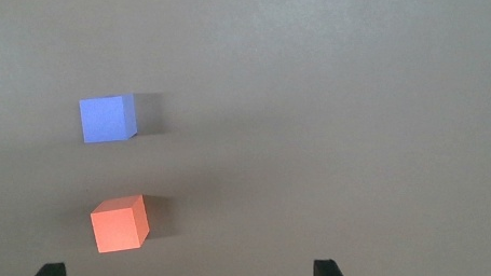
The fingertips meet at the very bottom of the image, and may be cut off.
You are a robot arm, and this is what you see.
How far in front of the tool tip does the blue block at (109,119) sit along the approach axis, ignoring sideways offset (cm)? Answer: 40.8 centimeters
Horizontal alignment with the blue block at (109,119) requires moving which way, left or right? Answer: left
